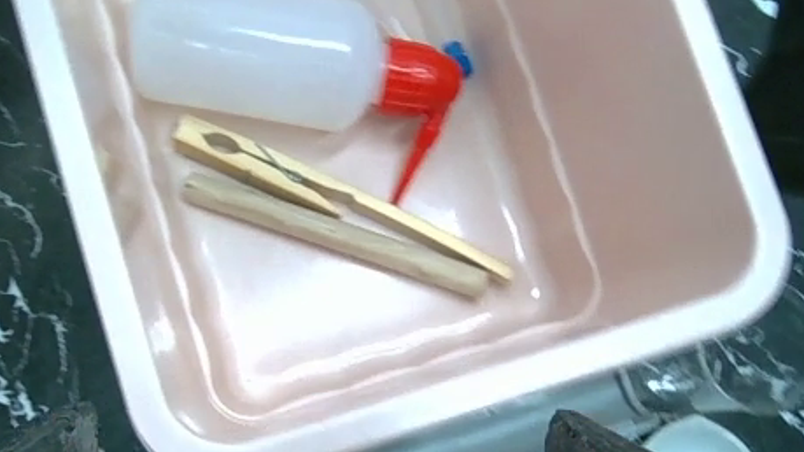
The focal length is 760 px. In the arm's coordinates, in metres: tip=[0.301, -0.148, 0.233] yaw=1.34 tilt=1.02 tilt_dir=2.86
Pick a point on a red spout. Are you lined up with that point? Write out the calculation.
Red spout: pixel (419, 77)
Where the gripper would land if lowered vertically: (300, 429)
Error right in the picture ≈ 0.057 m
Error up in the picture ≈ 0.159 m
Picture right, in the arm's axes = (cos(yaw), sin(yaw)) = (cos(1.34), sin(1.34)) = (0.229, 0.973)
Picture up, in the arm's axes = (-sin(yaw), cos(yaw)) = (-0.973, 0.229)
Move = error right × picture right + error up × picture up = 0.057 × (0.229, 0.973) + 0.159 × (-0.973, 0.229) = (-0.142, 0.092) m
New position = tip + move = (0.301, -0.148) + (-0.142, 0.092) = (0.159, -0.056) m
Distance to move = √((-0.142)² + 0.092²) = 0.169 m
Lined up (within 0.02 m)? 0.169 ≥ 0.02, so no
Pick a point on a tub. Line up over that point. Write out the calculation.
Tub: pixel (722, 134)
Where the gripper would land if lowered vertically: (300, 429)
Error right in the picture ≈ 0.134 m
Error up in the picture ≈ 0.093 m
Picture right, in the arm's axes = (cos(yaw), sin(yaw)) = (cos(1.34), sin(1.34)) = (0.229, 0.973)
Picture up, in the arm's axes = (-sin(yaw), cos(yaw)) = (-0.973, 0.229)
Move = error right × picture right + error up × picture up = 0.134 × (0.229, 0.973) + 0.093 × (-0.973, 0.229) = (-0.060, 0.152) m
New position = tip + move = (0.301, -0.148) + (-0.060, 0.152) = (0.241, 0.004) m
Distance to move = √((-0.060)² + 0.152²) = 0.163 m
Lined up before moving (within 0.02 m)? 0.163 ≥ 0.02, so no
